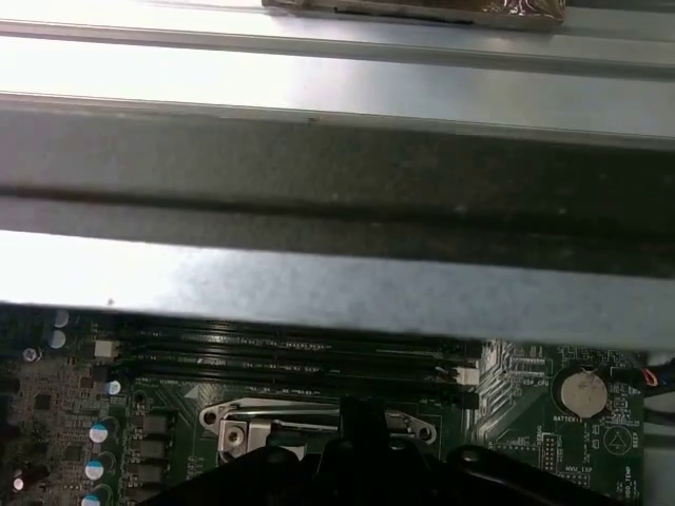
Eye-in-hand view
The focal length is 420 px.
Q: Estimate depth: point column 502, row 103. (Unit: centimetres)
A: About 21.8 cm
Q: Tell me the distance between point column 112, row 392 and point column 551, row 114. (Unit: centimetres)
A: About 24.9 cm
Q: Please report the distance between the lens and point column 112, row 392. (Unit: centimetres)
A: About 17.5 cm
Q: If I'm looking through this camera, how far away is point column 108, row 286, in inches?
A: About 1.5 in
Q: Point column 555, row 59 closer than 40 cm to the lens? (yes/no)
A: Yes
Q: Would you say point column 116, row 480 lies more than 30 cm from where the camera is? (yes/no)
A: No
